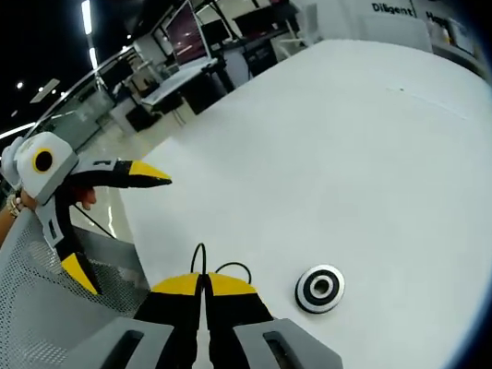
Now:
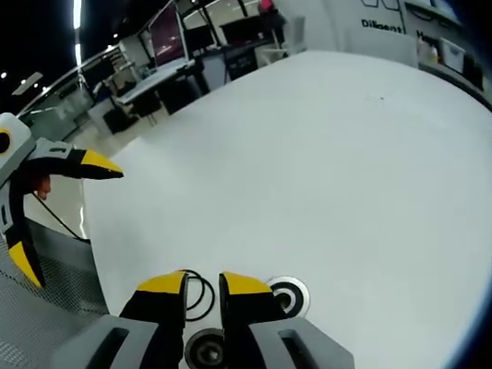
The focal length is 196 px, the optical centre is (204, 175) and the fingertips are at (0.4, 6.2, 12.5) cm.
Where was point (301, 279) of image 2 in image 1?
[337, 268]
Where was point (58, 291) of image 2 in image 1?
[110, 295]
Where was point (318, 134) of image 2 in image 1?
[345, 130]
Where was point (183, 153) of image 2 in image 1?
[219, 153]
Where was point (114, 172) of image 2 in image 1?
[163, 180]
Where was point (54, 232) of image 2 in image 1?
[98, 237]
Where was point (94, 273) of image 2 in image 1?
[142, 274]
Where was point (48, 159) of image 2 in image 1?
[93, 172]
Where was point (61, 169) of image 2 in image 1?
[107, 180]
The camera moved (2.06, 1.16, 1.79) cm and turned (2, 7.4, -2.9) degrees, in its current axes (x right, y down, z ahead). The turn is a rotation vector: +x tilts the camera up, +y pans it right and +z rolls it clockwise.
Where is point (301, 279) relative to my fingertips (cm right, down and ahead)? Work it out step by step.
In image 1: (337, 268)
Lens distortion: too large to triangulate
Estimated depth ≈ 13.2 cm
Right of the camera ≈ 8.1 cm
Down from the camera ≈ 8.8 cm
Offset = (right, down, depth) - fingertips = (8.1, 8.8, 13.2) - (0.4, 6.2, 12.5) = (7.7, 2.6, 0.7) cm
Between the fingers? no
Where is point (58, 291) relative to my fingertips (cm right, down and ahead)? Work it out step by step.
In image 1: (110, 295)
Lens distortion: too large to triangulate
Estimated depth ≈ 16.1 cm
Right of the camera ≈ -18.3 cm
Down from the camera ≈ 14.7 cm
Offset = (right, down, depth) - fingertips = (-18.3, 14.7, 16.1) - (0.4, 6.2, 12.5) = (-18.7, 8.5, 3.6) cm
Between the fingers? no
